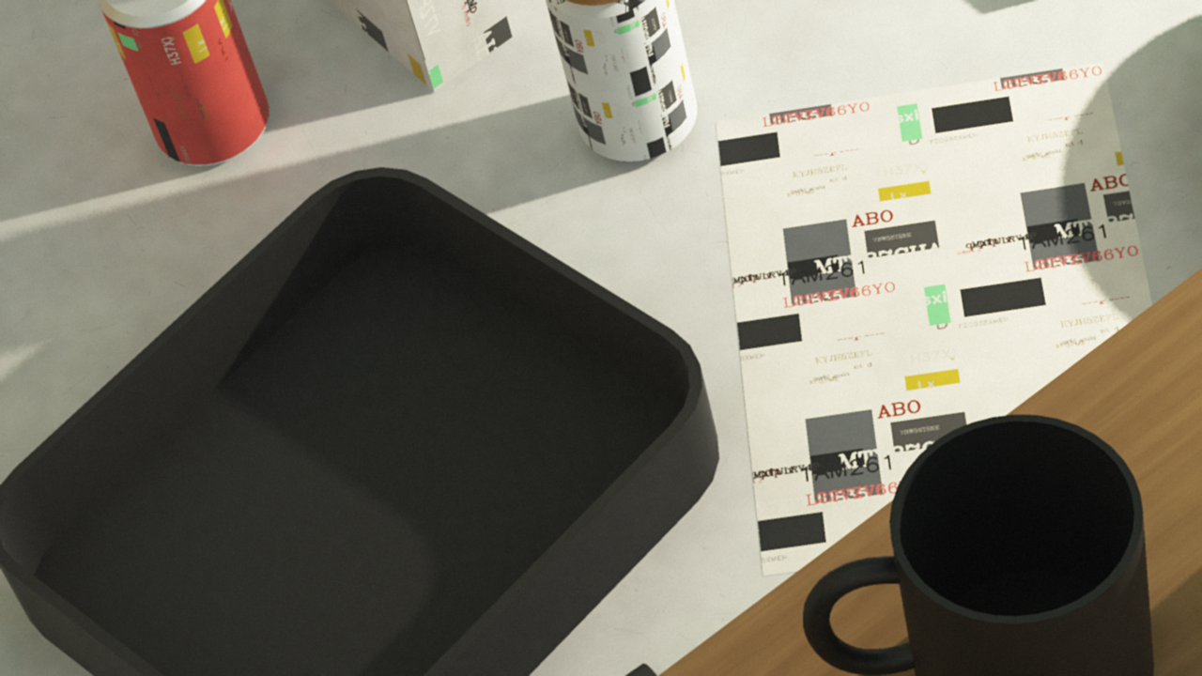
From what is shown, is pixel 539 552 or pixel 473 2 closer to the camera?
pixel 539 552

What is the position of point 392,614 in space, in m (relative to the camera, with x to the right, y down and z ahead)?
(-0.103, 0.136, 1.662)

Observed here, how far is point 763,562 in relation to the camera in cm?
164.7

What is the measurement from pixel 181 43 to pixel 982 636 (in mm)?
763

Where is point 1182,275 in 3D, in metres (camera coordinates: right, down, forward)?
(0.295, -0.032, 1.711)

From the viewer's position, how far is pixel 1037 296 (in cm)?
171.8

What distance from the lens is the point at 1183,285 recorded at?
1353 millimetres

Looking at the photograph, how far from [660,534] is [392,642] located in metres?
0.142

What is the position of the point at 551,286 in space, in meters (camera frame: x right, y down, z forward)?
(-0.025, -0.026, 1.721)

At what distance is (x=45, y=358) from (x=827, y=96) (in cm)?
44.4

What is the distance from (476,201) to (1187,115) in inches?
15.00

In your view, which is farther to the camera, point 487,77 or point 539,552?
point 487,77

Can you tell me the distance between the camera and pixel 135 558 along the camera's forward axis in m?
1.709

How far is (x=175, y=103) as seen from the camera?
182.3 centimetres

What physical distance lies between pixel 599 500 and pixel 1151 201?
0.348 metres

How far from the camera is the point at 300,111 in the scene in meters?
1.882

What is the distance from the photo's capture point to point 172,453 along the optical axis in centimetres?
174.6

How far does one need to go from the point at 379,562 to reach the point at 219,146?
0.963 feet

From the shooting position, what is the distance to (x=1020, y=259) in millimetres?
1734

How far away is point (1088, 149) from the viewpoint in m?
1.770
